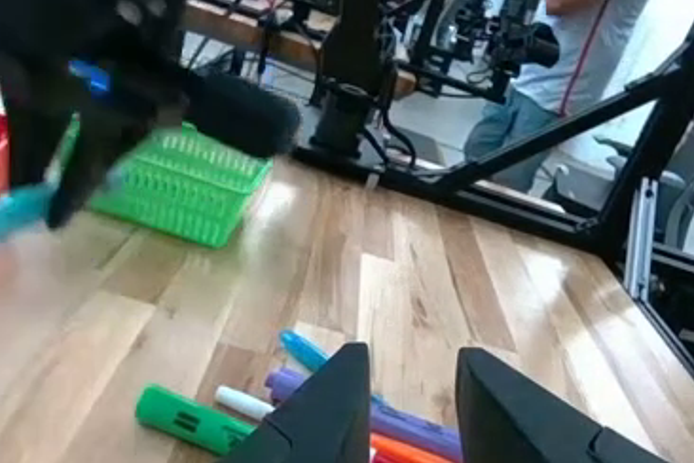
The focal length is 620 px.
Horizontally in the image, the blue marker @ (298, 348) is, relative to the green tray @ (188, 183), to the right.
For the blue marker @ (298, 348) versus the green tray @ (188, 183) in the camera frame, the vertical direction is down.
